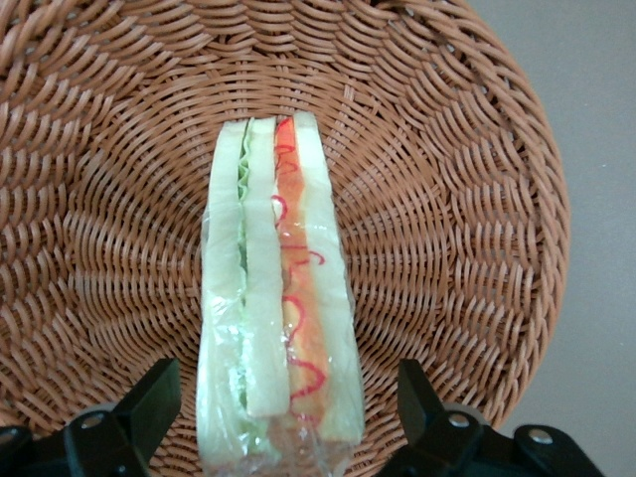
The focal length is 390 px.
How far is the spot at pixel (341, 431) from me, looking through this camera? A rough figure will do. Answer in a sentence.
Relative to the camera, the spot at pixel (341, 431) sits at a depth of 4 inches.
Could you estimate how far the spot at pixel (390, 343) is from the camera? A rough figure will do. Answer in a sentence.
The spot at pixel (390, 343) has a depth from the camera of 9 inches.
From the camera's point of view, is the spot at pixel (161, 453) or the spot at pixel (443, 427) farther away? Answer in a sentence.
Between the spot at pixel (443, 427) and the spot at pixel (161, 453), the one lying at greater depth is the spot at pixel (161, 453).
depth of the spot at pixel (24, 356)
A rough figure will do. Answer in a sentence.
Relative to the camera, the spot at pixel (24, 356) sits at a depth of 8 inches.
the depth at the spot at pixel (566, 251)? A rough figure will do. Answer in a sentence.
Measured from the camera, the spot at pixel (566, 251) is 7 inches away.
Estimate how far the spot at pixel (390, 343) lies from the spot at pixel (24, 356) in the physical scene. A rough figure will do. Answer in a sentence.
The straight-line distance between the spot at pixel (24, 356) and the spot at pixel (390, 343) is 8 inches.
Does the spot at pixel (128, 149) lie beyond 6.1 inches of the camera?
yep
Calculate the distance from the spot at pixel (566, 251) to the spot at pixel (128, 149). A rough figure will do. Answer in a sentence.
The spot at pixel (566, 251) and the spot at pixel (128, 149) sit about 9 inches from each other.
